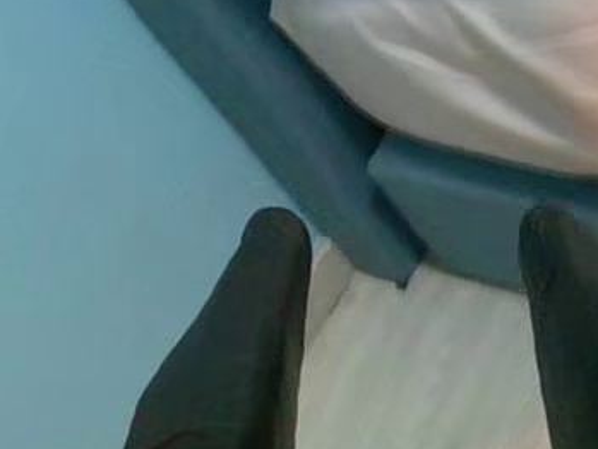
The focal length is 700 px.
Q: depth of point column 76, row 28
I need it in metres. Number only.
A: 0.483
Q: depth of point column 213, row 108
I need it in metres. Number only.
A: 0.587
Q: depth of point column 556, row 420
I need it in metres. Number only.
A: 0.078
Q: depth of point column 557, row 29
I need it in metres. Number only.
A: 0.340
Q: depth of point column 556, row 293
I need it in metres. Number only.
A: 0.085
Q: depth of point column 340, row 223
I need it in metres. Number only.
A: 0.713
